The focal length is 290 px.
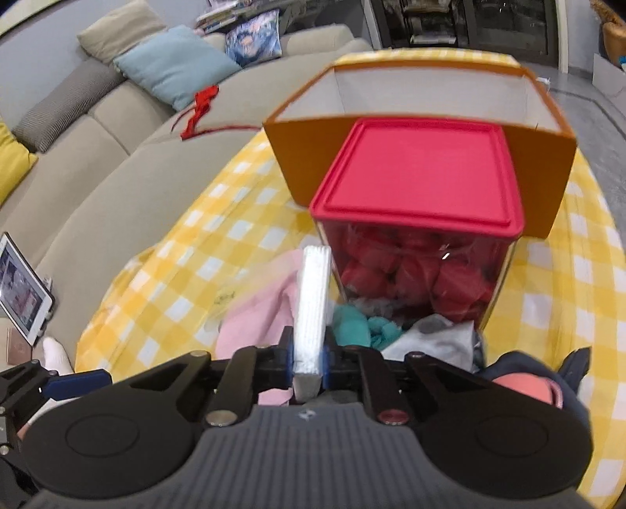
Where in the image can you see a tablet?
(24, 290)

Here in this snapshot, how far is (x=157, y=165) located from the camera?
0.636 meters

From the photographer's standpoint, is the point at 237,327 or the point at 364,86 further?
the point at 364,86

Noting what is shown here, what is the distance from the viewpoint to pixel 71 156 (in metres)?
0.733

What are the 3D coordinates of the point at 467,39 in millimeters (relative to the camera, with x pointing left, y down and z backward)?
(-1356, -1901, -1659)

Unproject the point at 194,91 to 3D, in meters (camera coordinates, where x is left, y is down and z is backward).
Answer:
(0.444, -0.670, -0.939)

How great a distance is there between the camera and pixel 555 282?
192 millimetres

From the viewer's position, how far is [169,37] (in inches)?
35.34

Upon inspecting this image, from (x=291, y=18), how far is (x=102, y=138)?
4.130ft

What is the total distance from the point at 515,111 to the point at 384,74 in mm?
200

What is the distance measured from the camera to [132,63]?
0.818 m

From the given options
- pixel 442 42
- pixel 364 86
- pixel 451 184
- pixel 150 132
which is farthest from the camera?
pixel 442 42

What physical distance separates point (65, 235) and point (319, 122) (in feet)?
2.555

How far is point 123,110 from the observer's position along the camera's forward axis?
868 millimetres

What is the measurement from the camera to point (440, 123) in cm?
18.3

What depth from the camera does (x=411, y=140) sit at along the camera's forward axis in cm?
18.5

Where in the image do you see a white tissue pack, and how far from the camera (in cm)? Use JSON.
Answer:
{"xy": [312, 298], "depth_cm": 12.0}

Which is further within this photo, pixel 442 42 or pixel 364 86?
pixel 442 42

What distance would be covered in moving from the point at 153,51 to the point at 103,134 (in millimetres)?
419
